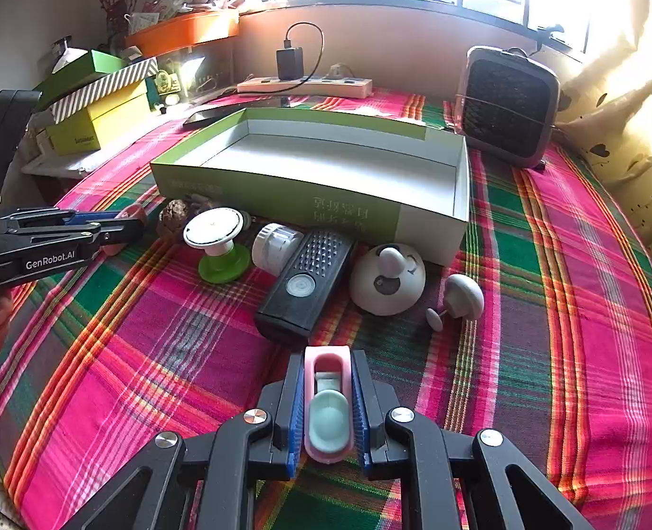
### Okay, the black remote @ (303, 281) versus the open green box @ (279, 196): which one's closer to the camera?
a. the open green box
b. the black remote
b

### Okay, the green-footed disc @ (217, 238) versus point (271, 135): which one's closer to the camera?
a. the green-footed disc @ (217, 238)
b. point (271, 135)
a

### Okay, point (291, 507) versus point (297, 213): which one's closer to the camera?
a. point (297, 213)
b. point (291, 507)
b

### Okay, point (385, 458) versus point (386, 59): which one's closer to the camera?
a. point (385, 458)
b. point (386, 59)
a

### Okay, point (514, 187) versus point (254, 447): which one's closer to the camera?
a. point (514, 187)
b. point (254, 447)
b

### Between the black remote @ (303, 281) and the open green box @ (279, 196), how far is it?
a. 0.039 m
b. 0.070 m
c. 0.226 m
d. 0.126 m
b

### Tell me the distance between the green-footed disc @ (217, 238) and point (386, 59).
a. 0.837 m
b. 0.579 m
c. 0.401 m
b

